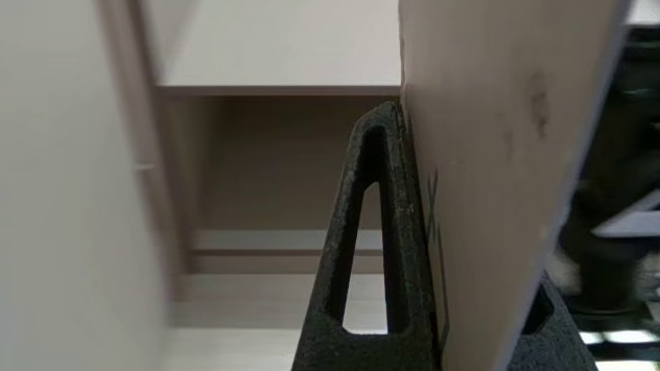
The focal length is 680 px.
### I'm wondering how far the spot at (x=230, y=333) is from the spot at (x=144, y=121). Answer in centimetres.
Approximately 44.9 centimetres.

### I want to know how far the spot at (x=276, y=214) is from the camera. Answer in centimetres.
It's 135.2 centimetres away.

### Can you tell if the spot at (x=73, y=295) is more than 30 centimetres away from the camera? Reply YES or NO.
YES

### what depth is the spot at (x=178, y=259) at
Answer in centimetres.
That's 112.2 centimetres.

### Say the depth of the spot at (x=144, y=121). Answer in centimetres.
The camera is 92.6 centimetres from the spot at (x=144, y=121).

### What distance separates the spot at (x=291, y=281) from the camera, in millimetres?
Depth: 1283 millimetres.

